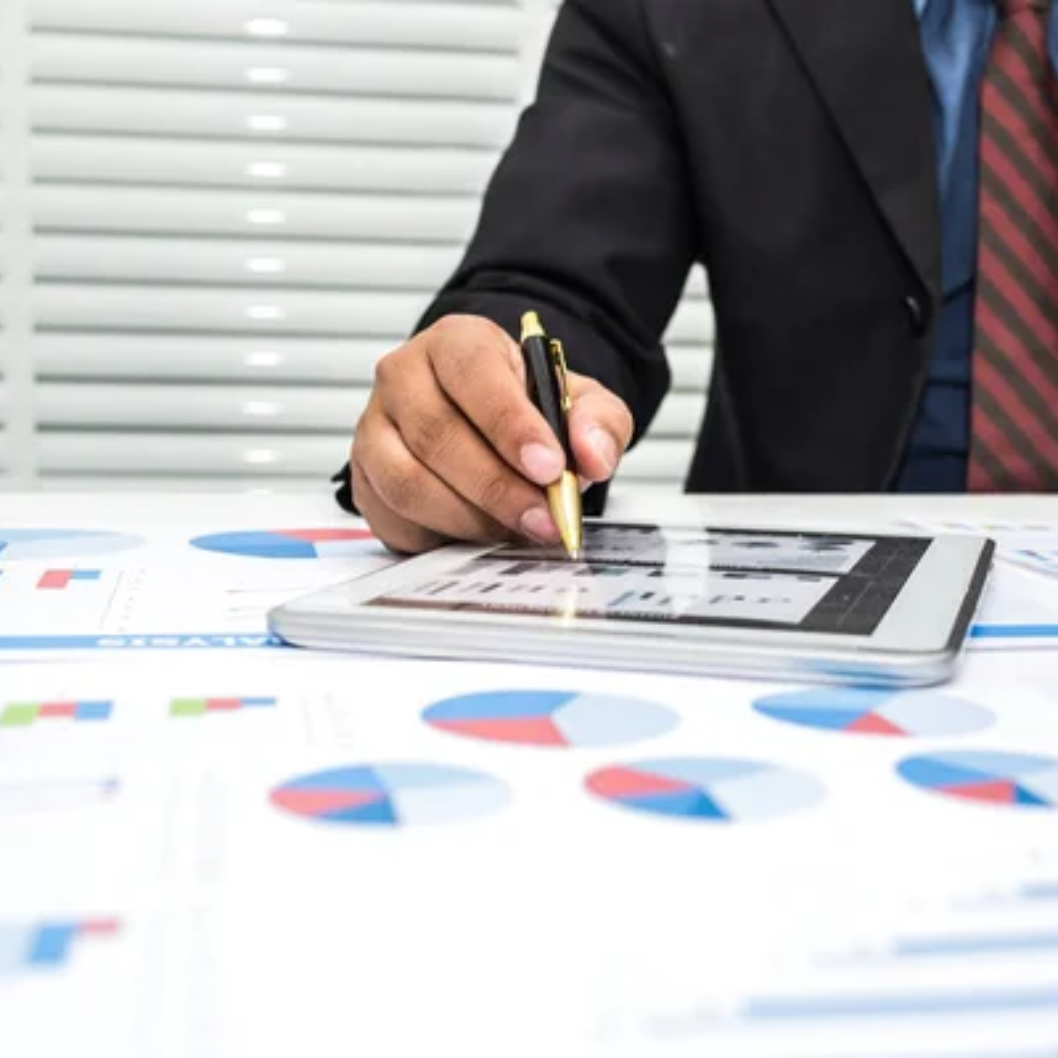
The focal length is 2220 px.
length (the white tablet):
231mm
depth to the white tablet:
734mm
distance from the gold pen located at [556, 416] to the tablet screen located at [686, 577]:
107mm
